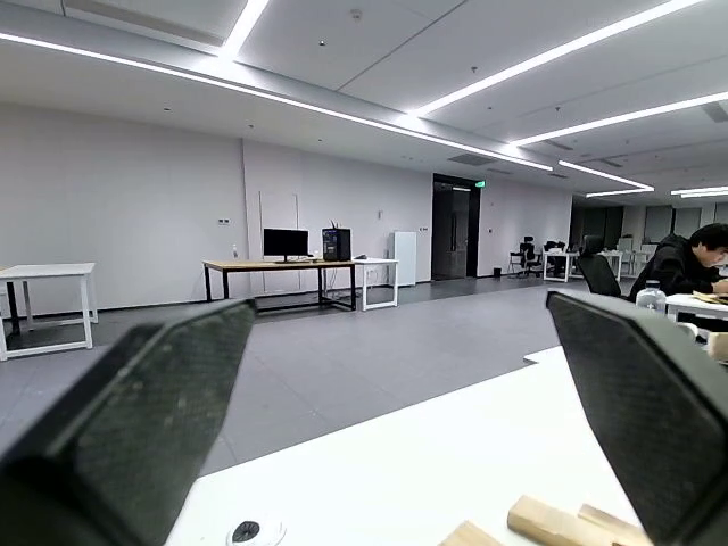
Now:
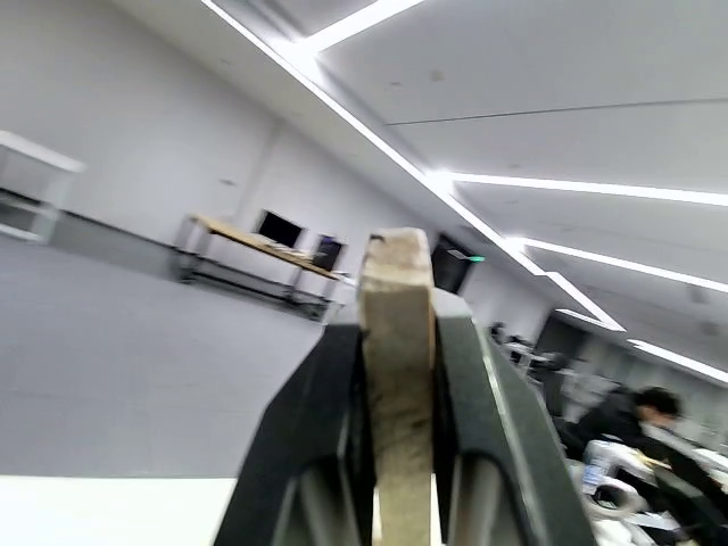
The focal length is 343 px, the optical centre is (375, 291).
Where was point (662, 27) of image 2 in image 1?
out of view
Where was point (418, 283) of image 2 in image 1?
moved
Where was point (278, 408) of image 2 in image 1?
on the gripper
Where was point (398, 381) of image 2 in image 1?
moved
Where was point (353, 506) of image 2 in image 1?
on the gripper
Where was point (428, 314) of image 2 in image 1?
moved
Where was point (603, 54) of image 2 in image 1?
out of view
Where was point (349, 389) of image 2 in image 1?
on the gripper
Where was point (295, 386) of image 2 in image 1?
on the gripper
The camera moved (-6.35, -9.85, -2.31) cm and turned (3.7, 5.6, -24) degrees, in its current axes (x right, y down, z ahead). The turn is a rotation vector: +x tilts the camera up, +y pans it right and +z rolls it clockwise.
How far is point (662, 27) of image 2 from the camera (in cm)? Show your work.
Match in image 1: out of view, so can't triangulate
Depth by eye ≈ 152.5 cm
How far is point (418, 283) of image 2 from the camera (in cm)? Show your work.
Match in image 1: it moved, so can't triangulate
Depth by eye ≈ 6.3 cm
